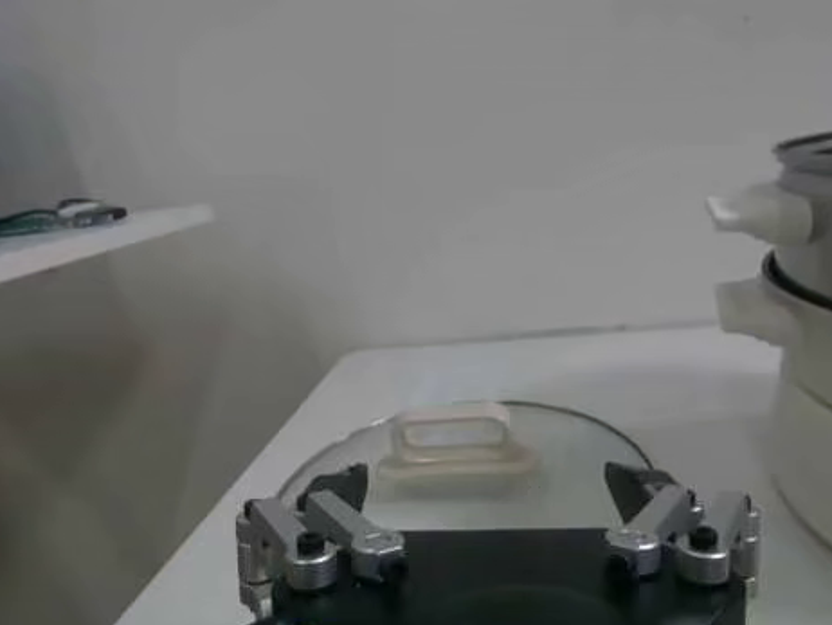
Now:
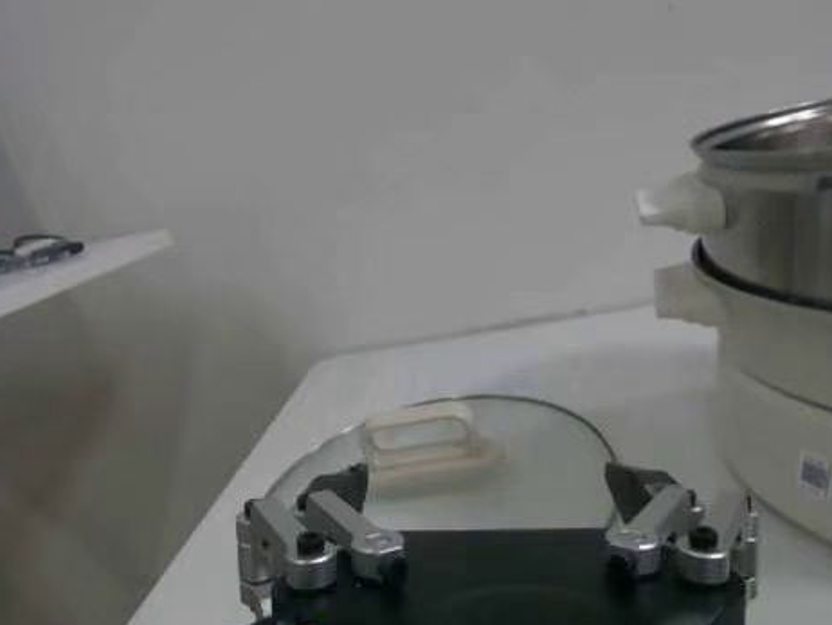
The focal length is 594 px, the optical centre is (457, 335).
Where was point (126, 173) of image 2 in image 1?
[175, 147]
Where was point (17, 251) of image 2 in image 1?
[61, 211]
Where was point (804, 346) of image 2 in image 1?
out of view
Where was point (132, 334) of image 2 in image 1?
[164, 308]
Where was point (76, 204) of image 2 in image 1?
[123, 173]
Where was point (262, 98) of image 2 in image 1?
[317, 80]
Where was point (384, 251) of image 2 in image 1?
[425, 246]
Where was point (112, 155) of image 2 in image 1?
[163, 127]
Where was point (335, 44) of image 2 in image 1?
[397, 31]
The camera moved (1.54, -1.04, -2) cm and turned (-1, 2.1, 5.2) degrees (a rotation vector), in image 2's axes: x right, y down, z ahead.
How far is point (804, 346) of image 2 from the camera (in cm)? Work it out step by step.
In image 1: out of view, so can't triangulate
Depth by eye ≈ 29.7 cm
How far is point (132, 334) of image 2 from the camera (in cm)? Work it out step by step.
In image 1: (164, 308)
Lens distortion: small
Corrected for the turn = (164, 308) rotated by (1, -2.1, -5.2) degrees = (135, 325)
Shift in y = 325 - 334 = -9 px, too small to triangulate
Depth by eye ≈ 80.1 cm
